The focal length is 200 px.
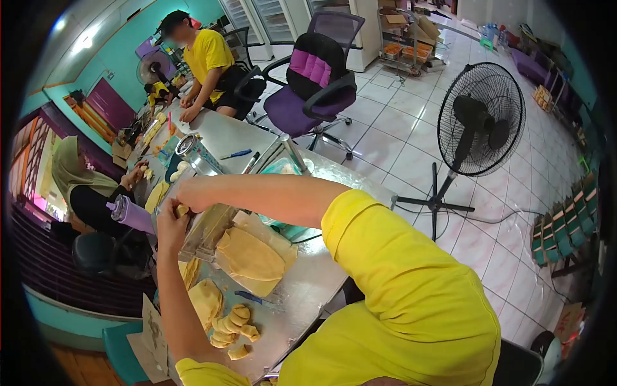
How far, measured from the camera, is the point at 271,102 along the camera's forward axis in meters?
1.118

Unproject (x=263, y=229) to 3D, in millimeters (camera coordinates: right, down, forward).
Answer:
(-122, 86, 486)

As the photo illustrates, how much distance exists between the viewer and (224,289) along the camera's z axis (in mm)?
488

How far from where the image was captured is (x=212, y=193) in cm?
31.5

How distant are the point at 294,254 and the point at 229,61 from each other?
118.2 centimetres

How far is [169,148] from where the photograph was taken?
762 millimetres

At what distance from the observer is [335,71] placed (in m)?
0.812

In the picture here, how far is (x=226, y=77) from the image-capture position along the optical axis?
1035 millimetres

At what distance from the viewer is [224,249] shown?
46.9 cm

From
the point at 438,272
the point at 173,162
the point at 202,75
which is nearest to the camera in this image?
the point at 438,272

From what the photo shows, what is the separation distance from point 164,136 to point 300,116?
2.759 feet

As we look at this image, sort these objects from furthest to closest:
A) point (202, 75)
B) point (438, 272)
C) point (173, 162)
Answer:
point (202, 75), point (173, 162), point (438, 272)

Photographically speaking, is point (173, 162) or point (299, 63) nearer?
point (173, 162)

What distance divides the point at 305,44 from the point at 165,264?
1166mm

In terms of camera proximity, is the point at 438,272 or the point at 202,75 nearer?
the point at 438,272

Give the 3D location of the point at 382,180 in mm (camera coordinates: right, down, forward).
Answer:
(438, -88, 1174)

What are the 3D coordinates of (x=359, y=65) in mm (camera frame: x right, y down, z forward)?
(470, -1264, 1587)

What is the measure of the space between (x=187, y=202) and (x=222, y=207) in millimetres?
100

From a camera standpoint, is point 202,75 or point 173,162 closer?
point 173,162

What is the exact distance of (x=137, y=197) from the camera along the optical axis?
2.588ft

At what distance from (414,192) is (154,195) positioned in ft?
4.583

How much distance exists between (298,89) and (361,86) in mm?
868

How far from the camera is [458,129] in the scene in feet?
1.854
